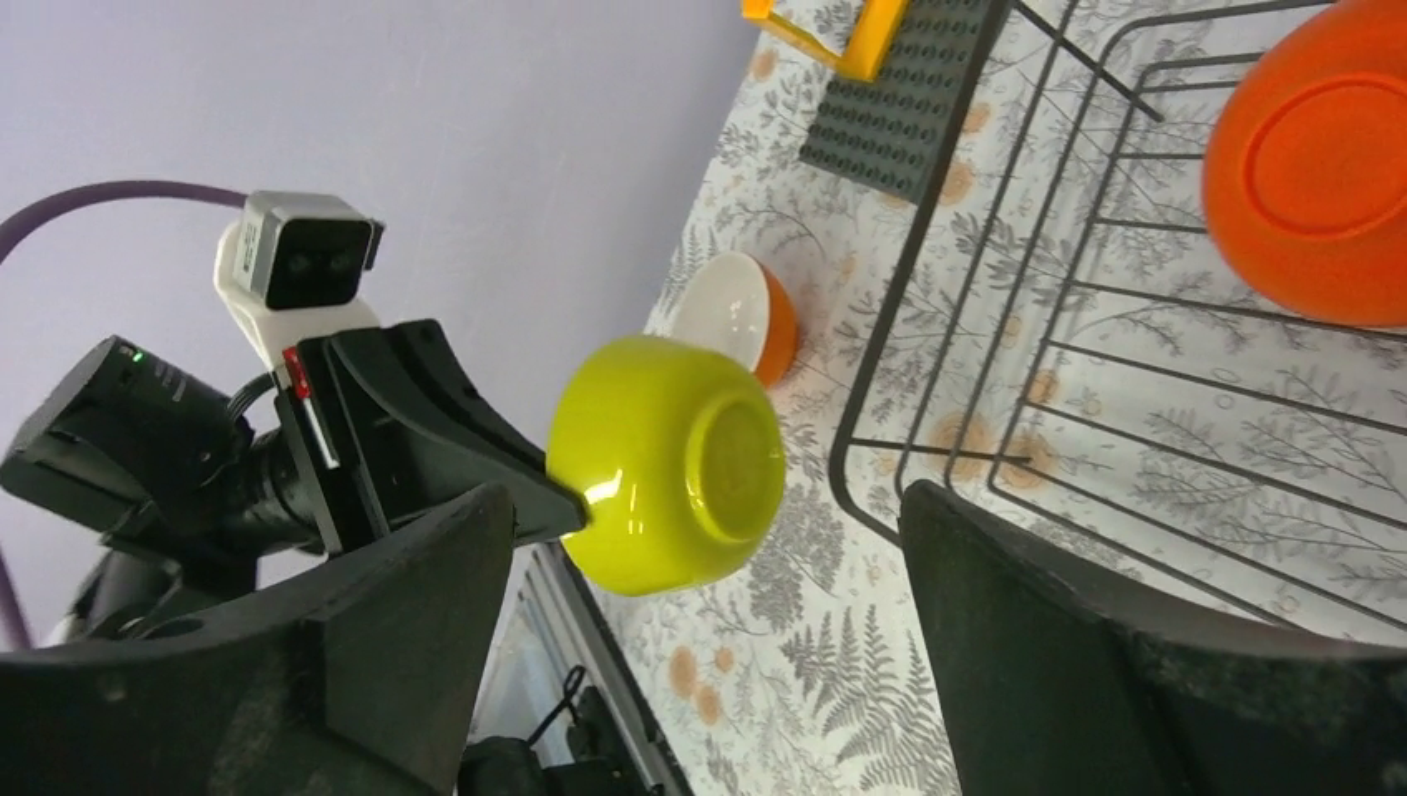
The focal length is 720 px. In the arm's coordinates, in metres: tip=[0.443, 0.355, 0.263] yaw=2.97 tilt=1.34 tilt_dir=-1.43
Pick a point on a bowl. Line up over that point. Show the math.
Bowl: at (666, 431)
Spot straight below the gripper: (1205, 558)
Gap right in the picture ≈ -0.088 m
Gap up in the picture ≈ 0.041 m
Picture right, in the arm's axes = (cos(yaw), sin(yaw)) = (cos(2.97), sin(2.97)) = (-0.985, 0.171)
Picture up, in the arm's axes = (-sin(yaw), cos(yaw)) = (-0.171, -0.985)
Move = gap right × picture right + gap up × picture up = -0.088 × (-0.985, 0.171) + 0.041 × (-0.171, -0.985) = (0.080, -0.055) m
New position = tip + move = (0.443, 0.355) + (0.080, -0.055) = (0.523, 0.300) m
Length of the move = √(0.080² + (-0.055)²) = 0.097 m
Lined up before moving (within 0.02 m)? 0.097 ≥ 0.02, so no
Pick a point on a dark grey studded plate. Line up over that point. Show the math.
Dark grey studded plate: at (886, 125)
Spot straight below the gripper: (1205, 558)
Gap right in the picture ≈ -0.124 m
Gap up in the picture ≈ 0.288 m
Picture right, in the arm's axes = (cos(yaw), sin(yaw)) = (cos(2.97), sin(2.97)) = (-0.985, 0.171)
Picture up, in the arm's axes = (-sin(yaw), cos(yaw)) = (-0.171, -0.985)
Move = gap right × picture right + gap up × picture up = -0.124 × (-0.985, 0.171) + 0.288 × (-0.171, -0.985) = (0.073, -0.305) m
New position = tip + move = (0.443, 0.355) + (0.073, -0.305) = (0.516, 0.050) m
Length of the move = √(0.073² + (-0.305)²) = 0.314 m
Lined up before moving (within 0.02 m)? 0.314 ≥ 0.02, so no
